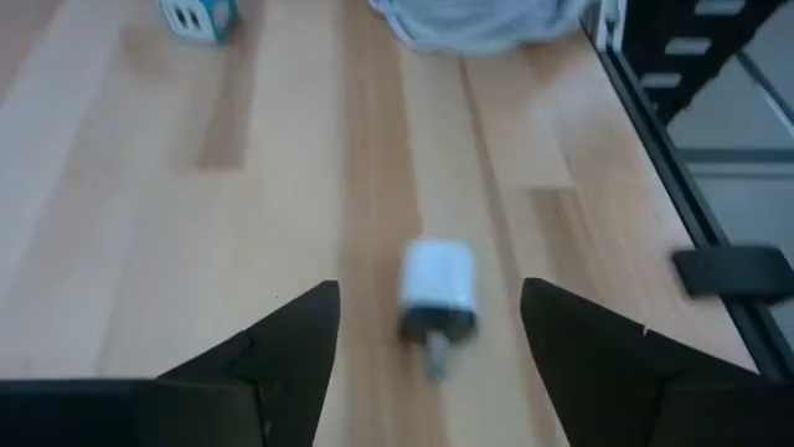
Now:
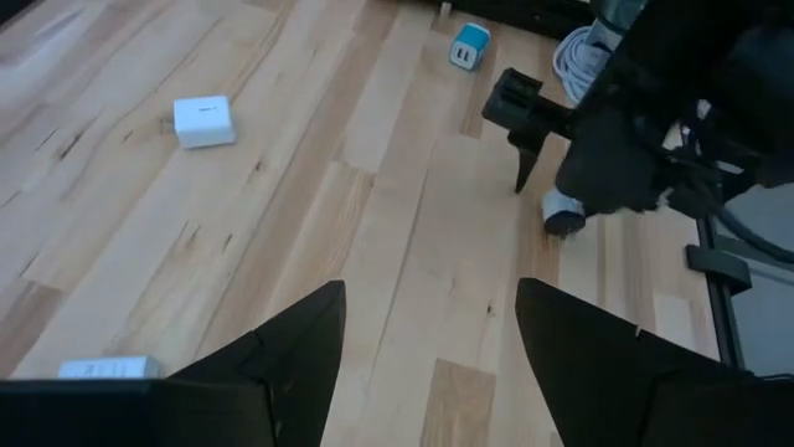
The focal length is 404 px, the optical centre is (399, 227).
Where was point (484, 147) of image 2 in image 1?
[252, 181]
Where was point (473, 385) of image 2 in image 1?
out of view
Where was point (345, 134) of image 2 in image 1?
out of view
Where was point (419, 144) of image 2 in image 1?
[108, 221]
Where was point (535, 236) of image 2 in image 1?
[380, 350]
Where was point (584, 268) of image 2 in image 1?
[499, 386]
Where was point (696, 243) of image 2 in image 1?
[686, 242]
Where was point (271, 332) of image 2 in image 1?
on the gripper
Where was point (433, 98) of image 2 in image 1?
[143, 115]
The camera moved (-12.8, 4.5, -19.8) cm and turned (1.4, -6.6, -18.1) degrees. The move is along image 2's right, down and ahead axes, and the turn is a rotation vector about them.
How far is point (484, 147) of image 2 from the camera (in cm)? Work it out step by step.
Same point in image 1: (252, 181)
Lens distortion: small
Corrected for the turn = (252, 181) rotated by (-1.4, 6.6, 18.1) degrees = (321, 157)
Shift in x = 321 − 484 = -163 px
Pixels from centre = 321 − 399 = -78 px
Depth = (focal length × move right − pixels from centre × move ahead) ÷ shift = (404 × (-12.8) − (-78) × (-19.8)) ÷ (-163) = (-5171.2 − 1544.4) ÷ (-163) = -6715.6 ÷ (-163) = 41.2 cm
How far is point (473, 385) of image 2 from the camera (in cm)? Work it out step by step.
Same point in image 1: out of view, so can't triangulate
Estimated depth ≈ 29.2 cm
